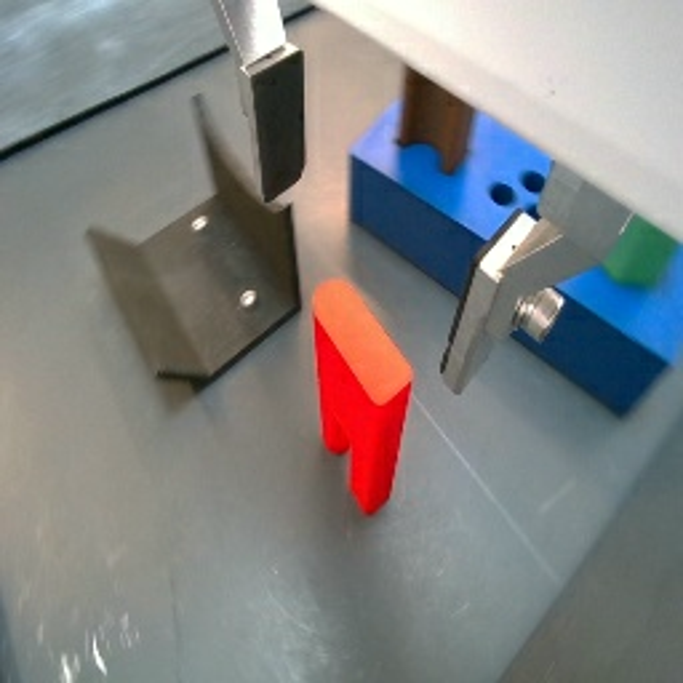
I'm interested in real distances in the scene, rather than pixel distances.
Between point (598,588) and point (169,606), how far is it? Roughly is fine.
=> About 22cm.
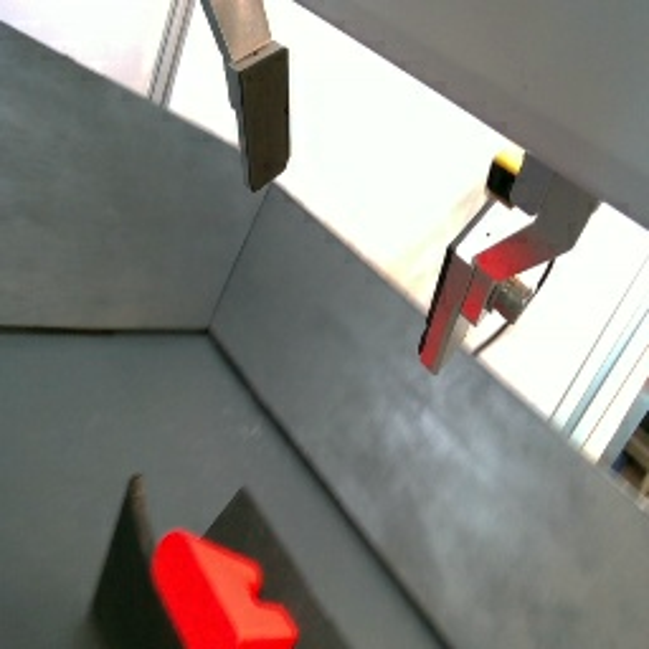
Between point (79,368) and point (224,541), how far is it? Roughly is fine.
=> About 18cm.
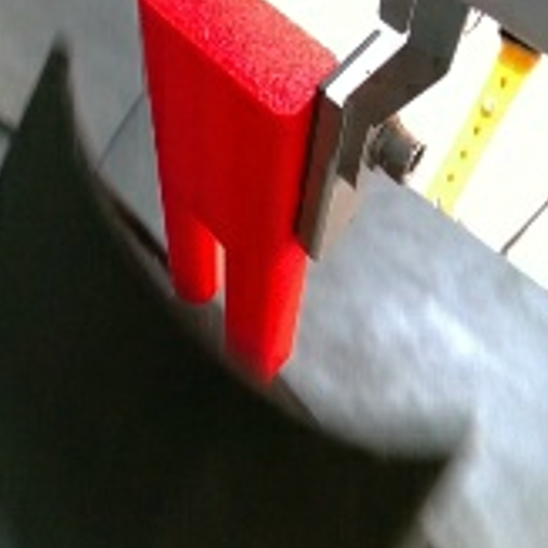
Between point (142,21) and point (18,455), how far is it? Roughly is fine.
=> About 8cm.
